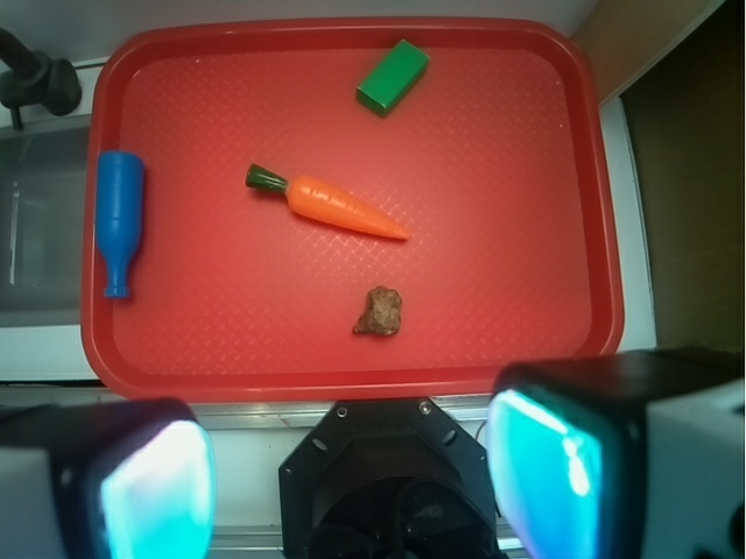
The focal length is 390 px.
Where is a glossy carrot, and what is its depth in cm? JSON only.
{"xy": [331, 204], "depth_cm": 29.1}
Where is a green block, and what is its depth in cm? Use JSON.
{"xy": [392, 78], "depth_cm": 30.5}
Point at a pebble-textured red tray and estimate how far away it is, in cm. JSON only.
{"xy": [488, 291], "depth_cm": 30.5}
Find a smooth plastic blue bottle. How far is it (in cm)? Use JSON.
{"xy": [118, 219], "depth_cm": 28.0}
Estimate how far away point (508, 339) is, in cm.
30.2
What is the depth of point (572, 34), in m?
0.327
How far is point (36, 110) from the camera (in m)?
0.304
